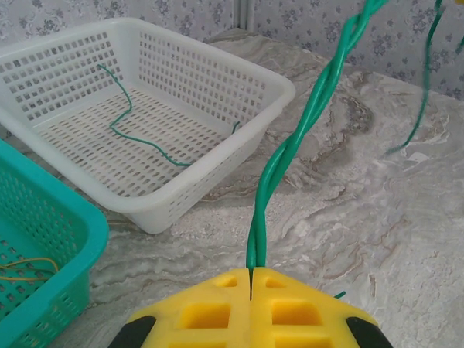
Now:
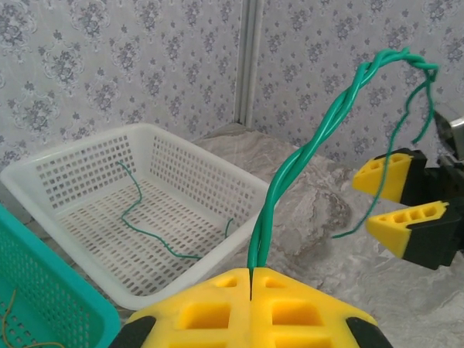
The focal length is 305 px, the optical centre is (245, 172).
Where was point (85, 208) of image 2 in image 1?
[67, 120]
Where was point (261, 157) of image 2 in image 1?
[266, 62]
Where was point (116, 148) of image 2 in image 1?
[95, 48]
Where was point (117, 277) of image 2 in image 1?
[109, 189]
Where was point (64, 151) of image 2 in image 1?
[29, 48]
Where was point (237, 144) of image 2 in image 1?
[239, 49]
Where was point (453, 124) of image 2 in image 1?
out of view
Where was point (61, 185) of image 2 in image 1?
[34, 93]
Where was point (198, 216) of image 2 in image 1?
[198, 123]
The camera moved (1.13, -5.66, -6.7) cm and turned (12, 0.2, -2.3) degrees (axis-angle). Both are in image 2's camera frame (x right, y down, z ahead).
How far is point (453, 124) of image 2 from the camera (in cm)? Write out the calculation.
Match in image 1: out of view, so can't triangulate
Depth ≈ 23.6 cm
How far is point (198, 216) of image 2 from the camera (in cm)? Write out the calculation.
Match in image 1: (198, 123)
Lens distortion: small
Without the rotation = (198, 123) rotated by (-12, -0.2, 2.3) degrees = (198, 185)
Disparity in y = 185 − 216 = -31 px
Pixels from centre = 185 − 172 = 13 px
Depth = (focal length × move down − pixels from centre × move ahead) / disparity = (305 × (-5.66) − 13 × (-6.7)) / (-31) = (-1726.3 − (-87.1)) / (-31) = -1639.2 / (-31) = 52.9 cm
